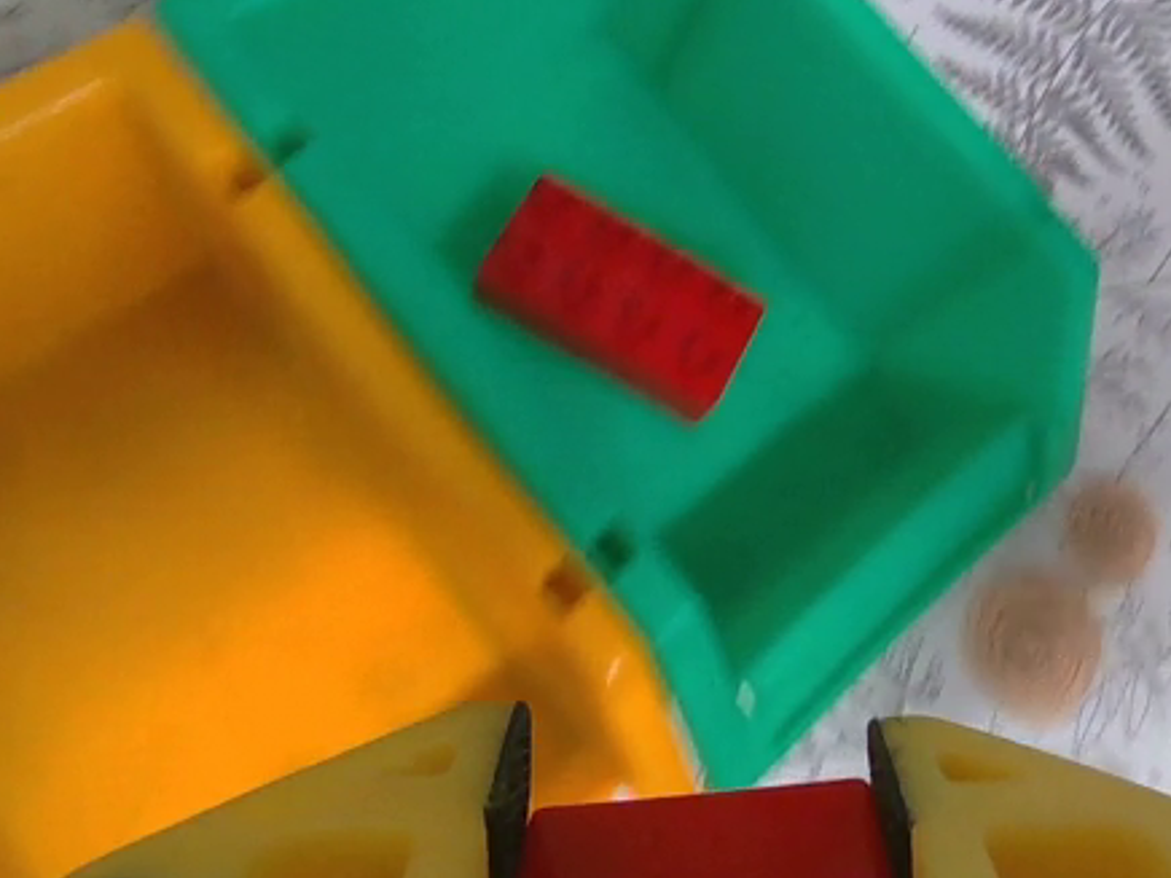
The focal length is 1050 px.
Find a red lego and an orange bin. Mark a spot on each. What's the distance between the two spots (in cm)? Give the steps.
Red lego: at (578, 272), depth ≈ 24.6 cm
Orange bin: at (162, 532), depth ≈ 22.7 cm
Gap in the image plane ≈ 10.6 cm
Depth gap = 24.6 - 22.7 = 1.9 cm
Distance = √(gap in the image plane² + depth gap²) = √(10.6² + 1.9²) = 10.8 cm
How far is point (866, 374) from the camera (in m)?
0.280
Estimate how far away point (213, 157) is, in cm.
17.8
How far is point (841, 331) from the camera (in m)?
0.281
